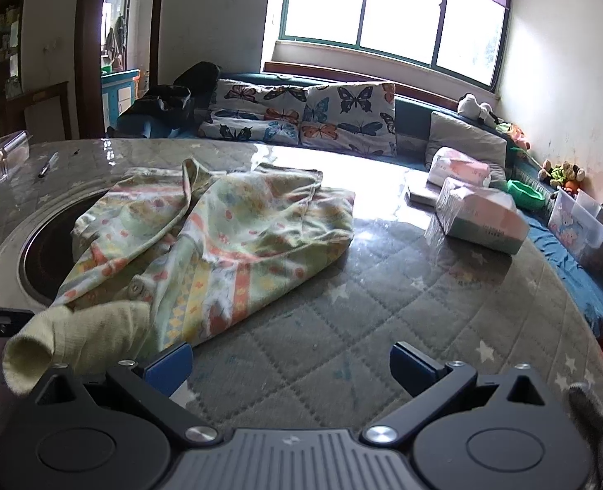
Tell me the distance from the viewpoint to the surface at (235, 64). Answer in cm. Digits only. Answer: 184.5
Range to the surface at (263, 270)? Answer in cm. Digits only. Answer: 25.8
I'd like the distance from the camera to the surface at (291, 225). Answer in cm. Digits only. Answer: 32.6
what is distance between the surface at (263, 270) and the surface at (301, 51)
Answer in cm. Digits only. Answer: 262.4
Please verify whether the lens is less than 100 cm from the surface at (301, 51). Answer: no
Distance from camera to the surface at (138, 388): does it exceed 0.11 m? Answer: no
